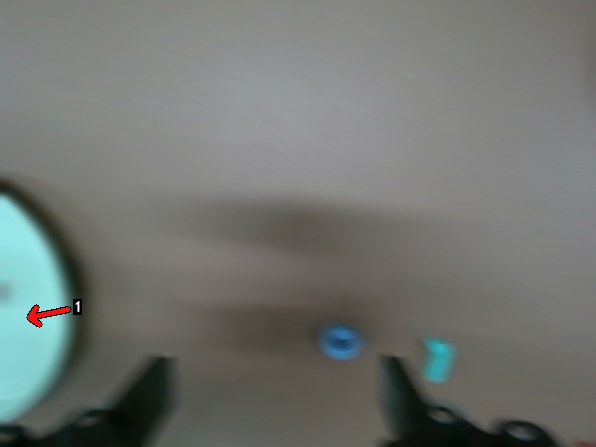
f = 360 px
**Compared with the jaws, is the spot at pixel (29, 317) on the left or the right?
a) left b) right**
a)

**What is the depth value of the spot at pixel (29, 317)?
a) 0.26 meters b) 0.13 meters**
a)

